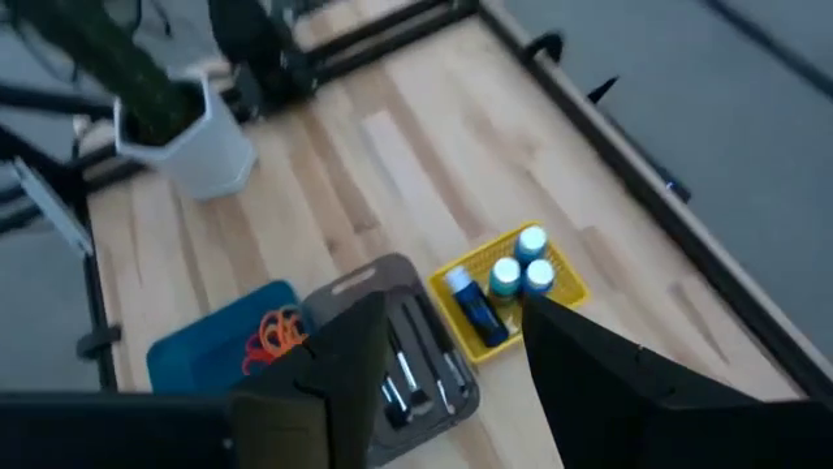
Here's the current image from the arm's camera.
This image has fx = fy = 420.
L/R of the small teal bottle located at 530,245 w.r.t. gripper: right
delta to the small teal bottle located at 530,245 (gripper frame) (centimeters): 11.1 to the right, 11.2 down and 32.5 forward
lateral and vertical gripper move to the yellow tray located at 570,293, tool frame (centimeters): 16.8 to the right and 17.8 down
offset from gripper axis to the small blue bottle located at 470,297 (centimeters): 5.0 to the right and 17.7 down
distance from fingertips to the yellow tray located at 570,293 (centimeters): 42.0
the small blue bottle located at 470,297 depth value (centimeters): 47.9
